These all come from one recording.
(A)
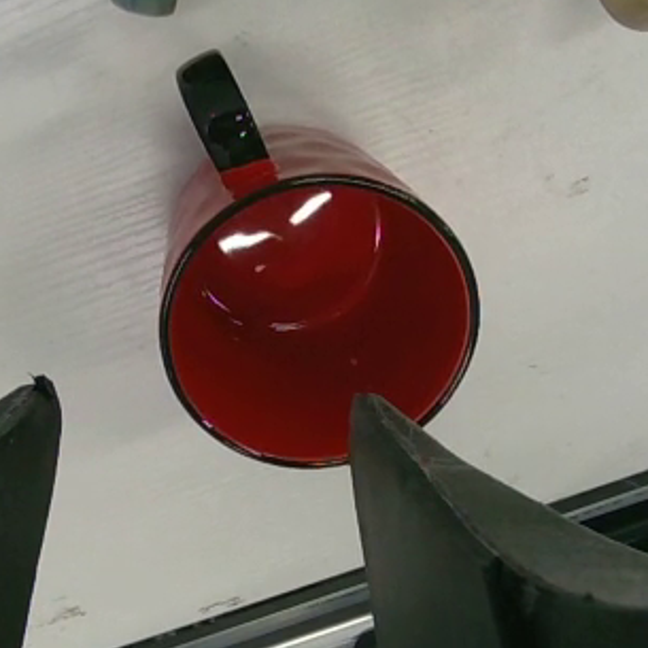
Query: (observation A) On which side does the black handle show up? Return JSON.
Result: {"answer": "left"}
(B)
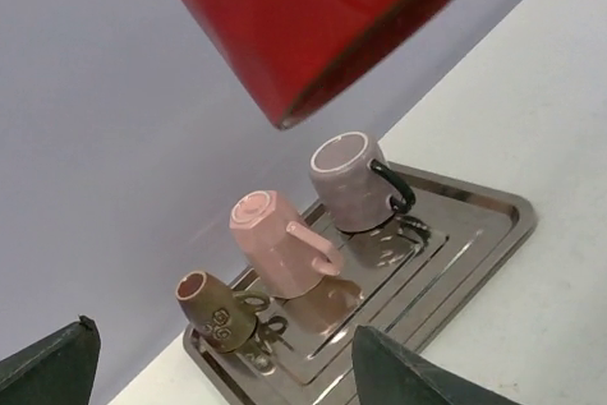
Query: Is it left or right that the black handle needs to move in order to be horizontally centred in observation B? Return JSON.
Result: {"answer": "left"}
